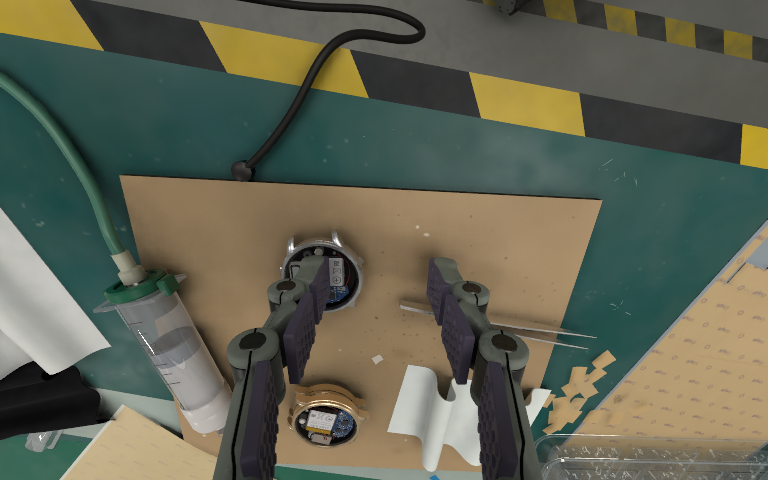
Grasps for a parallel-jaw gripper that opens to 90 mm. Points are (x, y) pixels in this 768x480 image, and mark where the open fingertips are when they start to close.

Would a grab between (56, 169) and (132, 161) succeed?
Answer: No

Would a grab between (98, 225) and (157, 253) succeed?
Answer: No

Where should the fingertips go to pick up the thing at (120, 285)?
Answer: [[100, 242], [156, 236]]

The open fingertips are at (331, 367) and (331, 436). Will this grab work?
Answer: Yes

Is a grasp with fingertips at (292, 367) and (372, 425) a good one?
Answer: Yes

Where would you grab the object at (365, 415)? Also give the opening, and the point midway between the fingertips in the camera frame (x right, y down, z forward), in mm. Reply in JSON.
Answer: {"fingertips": [[276, 396], [383, 410]], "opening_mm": 73, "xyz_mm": [-36, 112, 197]}

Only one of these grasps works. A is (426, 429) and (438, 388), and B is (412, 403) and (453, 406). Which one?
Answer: B

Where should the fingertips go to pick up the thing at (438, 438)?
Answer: [[409, 408], [455, 410]]

